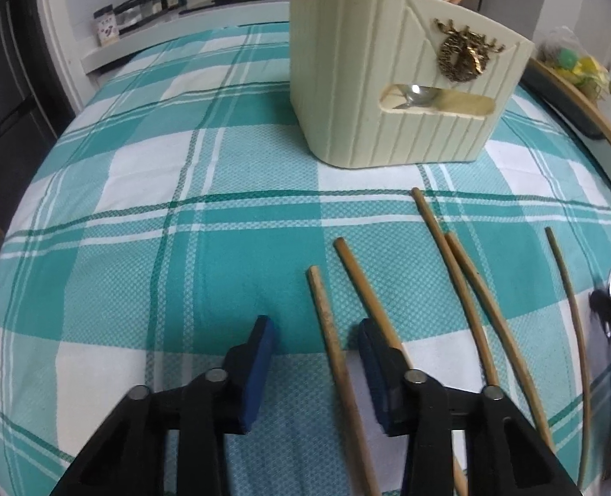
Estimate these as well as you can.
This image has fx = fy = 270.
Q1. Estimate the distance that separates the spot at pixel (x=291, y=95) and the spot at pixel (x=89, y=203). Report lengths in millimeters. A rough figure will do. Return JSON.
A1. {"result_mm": 194}

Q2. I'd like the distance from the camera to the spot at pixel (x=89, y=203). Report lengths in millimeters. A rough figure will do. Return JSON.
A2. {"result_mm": 162}

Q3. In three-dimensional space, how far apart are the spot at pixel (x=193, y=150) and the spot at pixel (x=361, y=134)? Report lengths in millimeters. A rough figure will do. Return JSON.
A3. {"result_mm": 126}

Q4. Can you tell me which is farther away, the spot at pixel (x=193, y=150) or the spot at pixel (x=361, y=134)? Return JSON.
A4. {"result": "spot at pixel (x=193, y=150)"}

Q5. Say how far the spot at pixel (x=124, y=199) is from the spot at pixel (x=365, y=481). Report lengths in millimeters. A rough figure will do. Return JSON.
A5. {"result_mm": 227}

